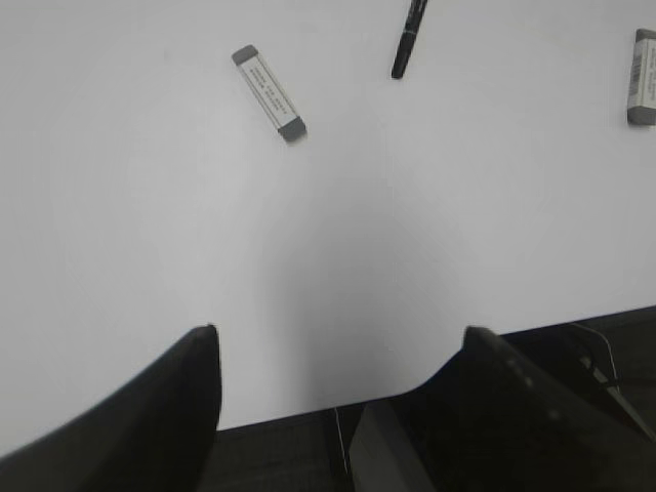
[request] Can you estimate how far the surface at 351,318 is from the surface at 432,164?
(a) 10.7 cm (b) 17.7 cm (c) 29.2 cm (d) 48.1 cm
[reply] (a) 10.7 cm
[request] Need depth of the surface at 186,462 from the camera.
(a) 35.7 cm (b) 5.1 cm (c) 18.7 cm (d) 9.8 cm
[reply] (d) 9.8 cm
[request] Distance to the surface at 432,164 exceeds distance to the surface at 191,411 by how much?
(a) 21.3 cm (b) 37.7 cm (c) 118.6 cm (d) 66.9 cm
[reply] (a) 21.3 cm
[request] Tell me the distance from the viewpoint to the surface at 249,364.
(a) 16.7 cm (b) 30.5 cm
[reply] (b) 30.5 cm
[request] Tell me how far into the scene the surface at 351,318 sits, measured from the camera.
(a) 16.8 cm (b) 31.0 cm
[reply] (b) 31.0 cm
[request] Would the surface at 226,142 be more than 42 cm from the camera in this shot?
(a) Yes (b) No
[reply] (b) No
